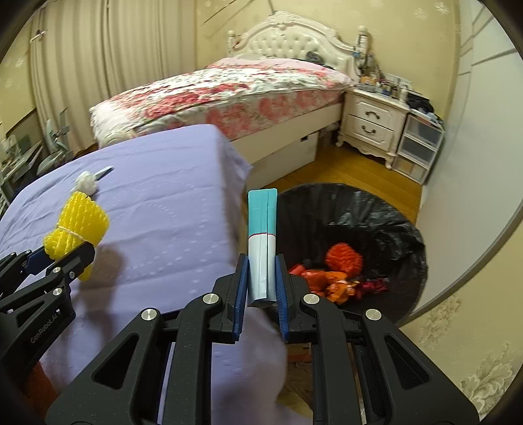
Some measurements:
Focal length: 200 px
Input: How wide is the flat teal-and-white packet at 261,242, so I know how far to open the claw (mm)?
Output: Just about 17 millimetres.
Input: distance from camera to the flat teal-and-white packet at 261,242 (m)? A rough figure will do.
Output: Close to 0.13 metres.
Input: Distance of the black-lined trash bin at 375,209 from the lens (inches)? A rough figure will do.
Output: 13 inches, roughly.
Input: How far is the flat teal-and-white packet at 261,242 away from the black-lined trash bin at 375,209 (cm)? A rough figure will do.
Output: 28 centimetres or so.
